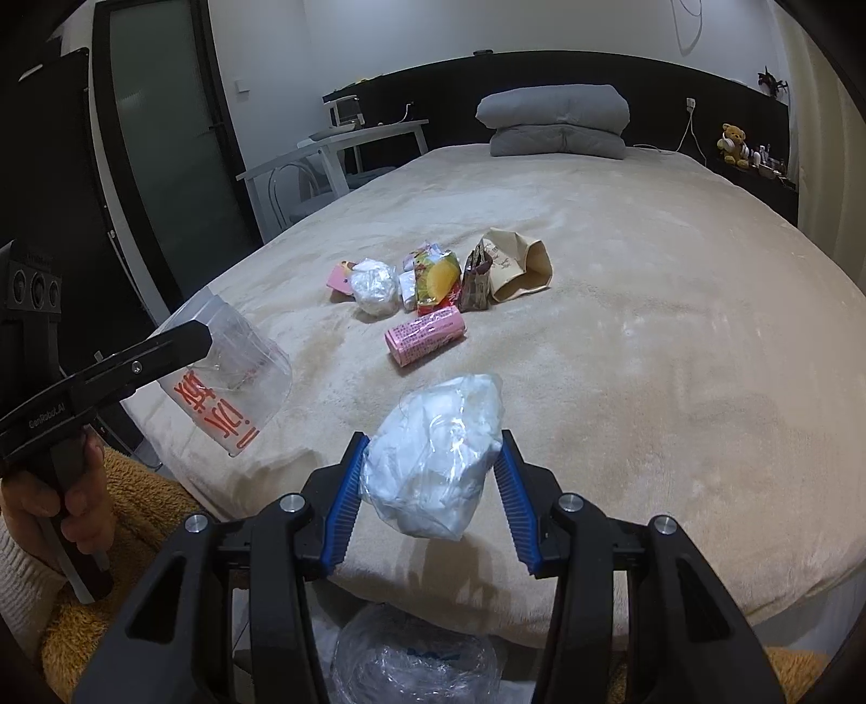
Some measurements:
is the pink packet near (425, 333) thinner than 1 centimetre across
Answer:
No.
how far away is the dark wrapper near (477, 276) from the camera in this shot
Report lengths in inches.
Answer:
12.1 inches.
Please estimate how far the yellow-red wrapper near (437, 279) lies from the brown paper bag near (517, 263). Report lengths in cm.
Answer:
8.9 centimetres.
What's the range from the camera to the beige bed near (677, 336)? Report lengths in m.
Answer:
0.241 metres.
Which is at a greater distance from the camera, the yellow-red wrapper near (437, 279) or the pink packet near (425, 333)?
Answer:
The yellow-red wrapper.
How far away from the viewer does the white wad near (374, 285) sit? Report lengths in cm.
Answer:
33.5 centimetres.
